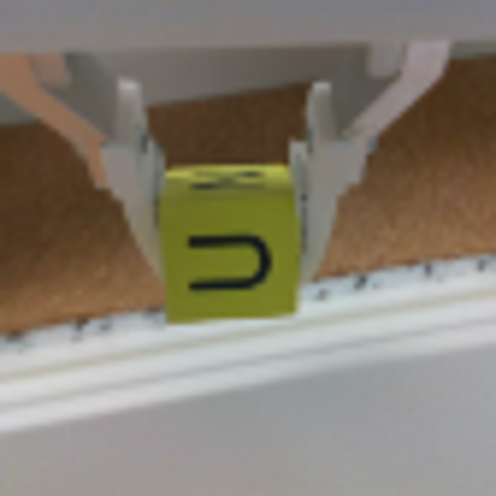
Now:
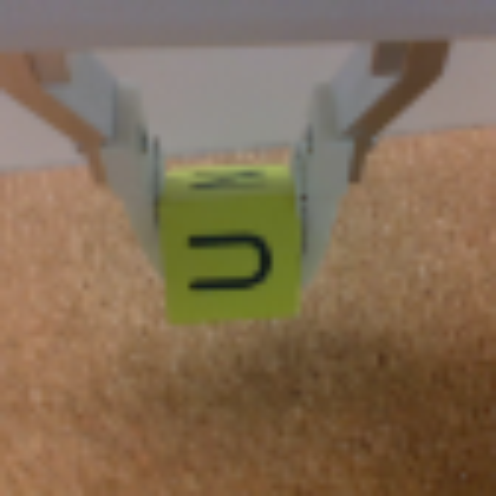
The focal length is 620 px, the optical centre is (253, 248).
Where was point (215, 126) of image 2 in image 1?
out of view
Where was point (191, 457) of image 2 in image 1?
out of view
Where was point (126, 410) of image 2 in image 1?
out of view
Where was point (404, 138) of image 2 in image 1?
out of view
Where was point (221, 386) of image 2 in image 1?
out of view
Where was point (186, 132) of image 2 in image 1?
out of view
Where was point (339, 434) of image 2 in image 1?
out of view
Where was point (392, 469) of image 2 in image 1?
out of view
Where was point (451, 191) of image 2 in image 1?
out of view
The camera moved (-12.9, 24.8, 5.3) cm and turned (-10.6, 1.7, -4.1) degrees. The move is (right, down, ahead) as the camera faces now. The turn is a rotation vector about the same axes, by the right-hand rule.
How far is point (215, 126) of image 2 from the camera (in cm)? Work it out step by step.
In image 1: out of view, so can't triangulate
Depth ≈ 32.4 cm
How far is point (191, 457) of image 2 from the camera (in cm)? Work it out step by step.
In image 1: out of view, so can't triangulate
Depth ≈ 20.1 cm
